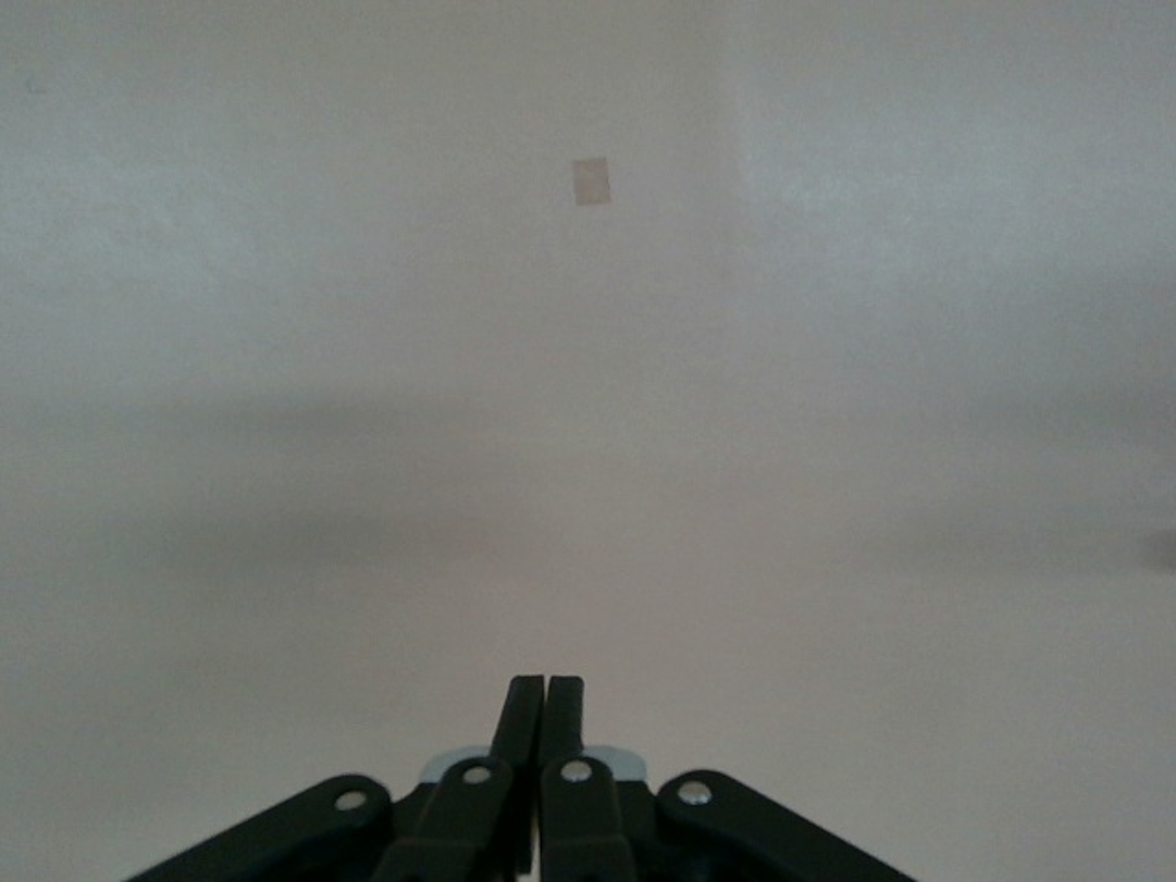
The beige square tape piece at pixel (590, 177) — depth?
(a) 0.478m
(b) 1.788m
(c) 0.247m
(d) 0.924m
(a) 0.478m
